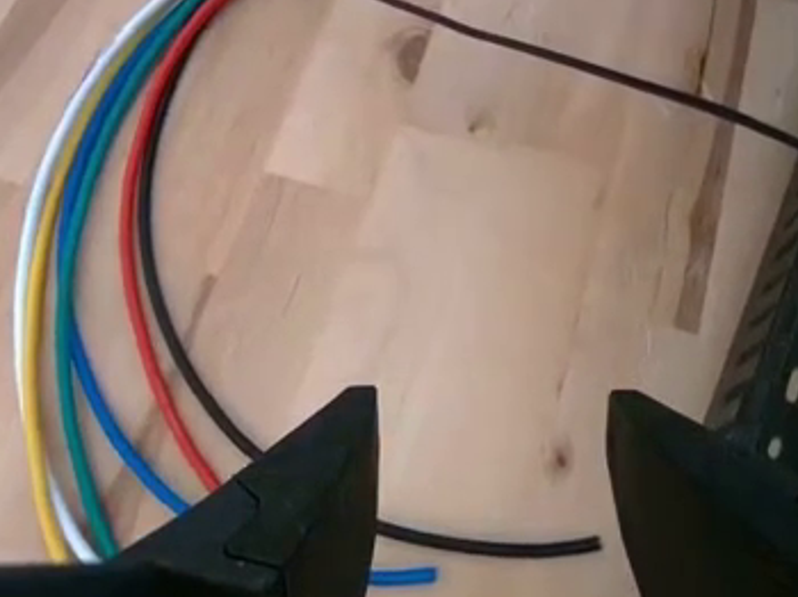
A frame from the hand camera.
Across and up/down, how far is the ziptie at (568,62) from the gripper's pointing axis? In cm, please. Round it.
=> right 5, then up 4
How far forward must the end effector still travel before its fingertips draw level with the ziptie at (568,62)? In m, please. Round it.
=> 0.23
